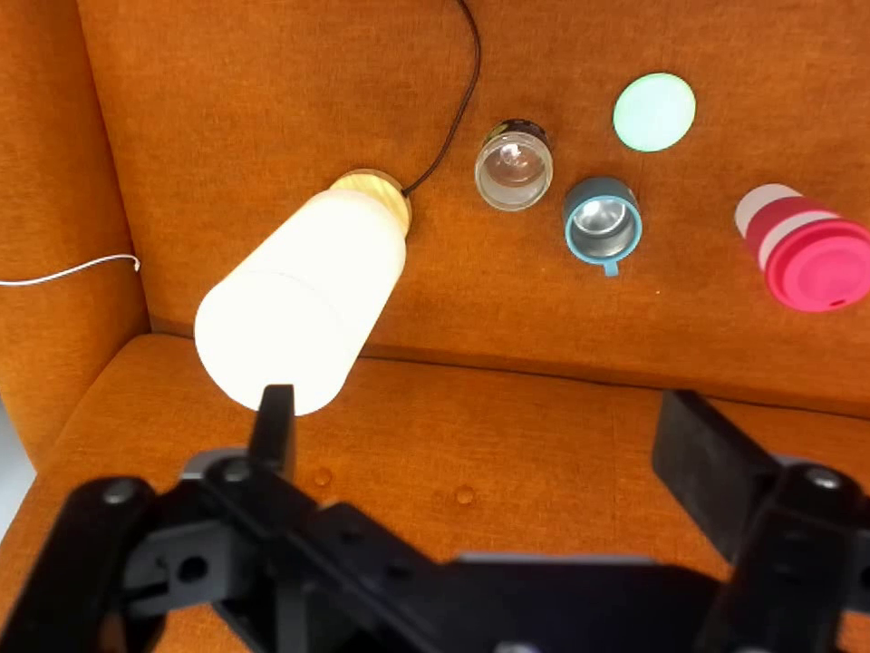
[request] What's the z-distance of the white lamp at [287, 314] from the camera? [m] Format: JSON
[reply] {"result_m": 0.576}
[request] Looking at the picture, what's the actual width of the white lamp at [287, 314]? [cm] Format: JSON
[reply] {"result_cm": 13.7}
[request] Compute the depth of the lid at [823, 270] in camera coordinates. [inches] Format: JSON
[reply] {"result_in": 23.8}
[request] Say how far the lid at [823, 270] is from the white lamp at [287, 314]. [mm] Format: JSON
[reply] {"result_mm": 487}
